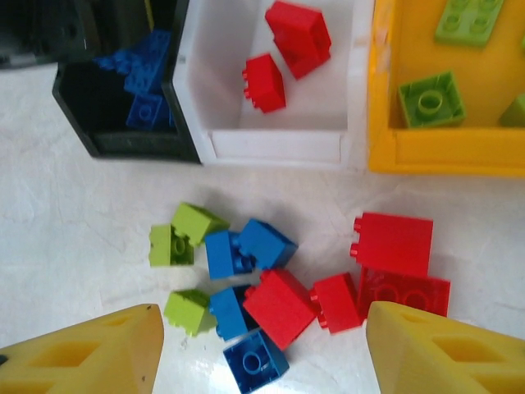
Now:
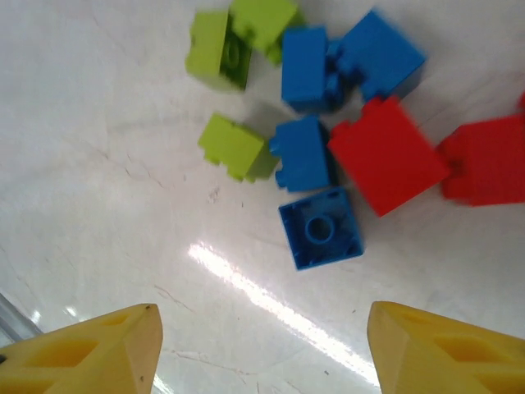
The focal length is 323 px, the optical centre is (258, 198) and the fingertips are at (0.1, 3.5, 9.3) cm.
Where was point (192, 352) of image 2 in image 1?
out of view
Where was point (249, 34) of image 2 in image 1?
[185, 237]
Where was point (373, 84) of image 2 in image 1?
[261, 264]
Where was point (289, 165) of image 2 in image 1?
[222, 321]
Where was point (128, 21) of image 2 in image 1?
[110, 224]
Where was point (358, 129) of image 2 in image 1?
[259, 291]
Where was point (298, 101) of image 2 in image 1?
[221, 277]
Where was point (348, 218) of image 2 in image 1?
[267, 353]
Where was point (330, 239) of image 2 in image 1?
[259, 369]
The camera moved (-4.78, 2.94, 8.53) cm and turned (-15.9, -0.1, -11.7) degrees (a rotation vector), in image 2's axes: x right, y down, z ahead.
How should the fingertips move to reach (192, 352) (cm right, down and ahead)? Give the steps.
In image 1: out of view, so can't triangulate
Depth by eye: about 19.9 cm
Right of the camera = (x - centre x) * depth / focal length = (192 - 258) * 19.9 / 323 = -4.1 cm
Down from the camera = (y - centre y) * depth / focal length = (352 - 198) * 19.9 / 323 = 9.5 cm
From the fingertips = (right, down, depth) - fingertips = (-4.1, 9.5, 19.9) - (0.1, 3.5, 9.3) = (-4.2, 6.0, 10.6) cm
Between the fingers? no
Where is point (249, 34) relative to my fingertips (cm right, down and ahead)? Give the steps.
In image 1: (185, 237)
Lens distortion: small
Corrected for the turn = (185, 237) rotated by (15.9, 0.1, 11.7) degrees = (188, 132)
Parallax in y = 132 - 34 = 98 px
Pixels from centre = 132 - 198 = -66 px
Depth = (focal length * move down - pixels from centre * move ahead) / parallax = (323 * 2.94 - (-66) * 8.53) / 98 = (949.62 - (-562.98)) / 98 = 1512.6 / 98 = 15.4 cm
Right of the camera = (x - centre x) * depth / focal length = (249 - 258) * 15.4 / 323 = -0.4 cm
Down from the camera = (y - centre y) * depth / focal length = (34 - 198) * 15.4 / 323 = -7.8 cm
From the fingertips = (right, down, depth) - fingertips = (-0.4, -7.8, 15.4) - (0.1, 3.5, 9.3) = (-0.5, -11.3, 6.1) cm
Between the fingers? no
